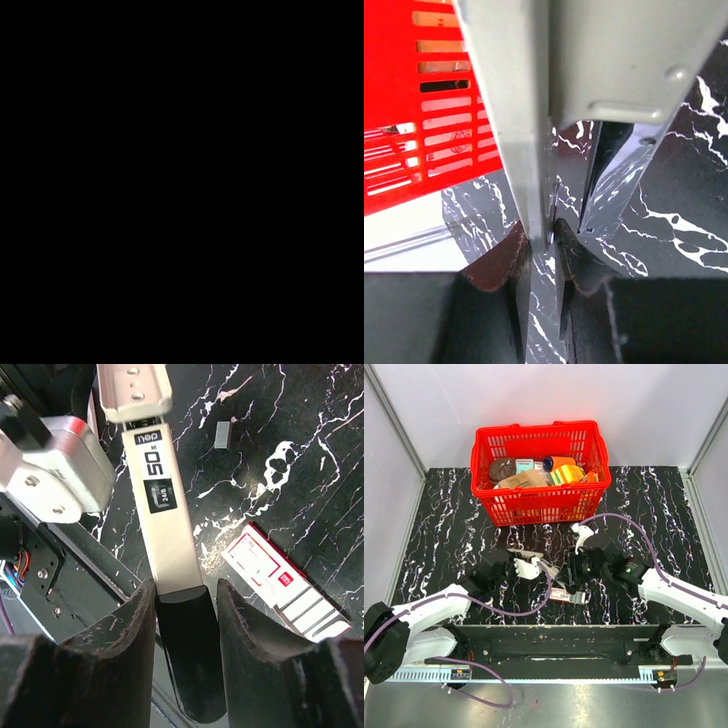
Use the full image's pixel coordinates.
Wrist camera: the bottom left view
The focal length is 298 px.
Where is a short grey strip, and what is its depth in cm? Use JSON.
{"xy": [224, 433], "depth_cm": 27.4}
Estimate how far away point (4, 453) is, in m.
0.10
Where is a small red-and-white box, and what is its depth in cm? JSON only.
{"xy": [285, 587], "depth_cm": 25.2}
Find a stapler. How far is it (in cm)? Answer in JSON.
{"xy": [168, 515], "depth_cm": 13.6}
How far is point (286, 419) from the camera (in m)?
0.25
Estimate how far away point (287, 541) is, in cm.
25.9
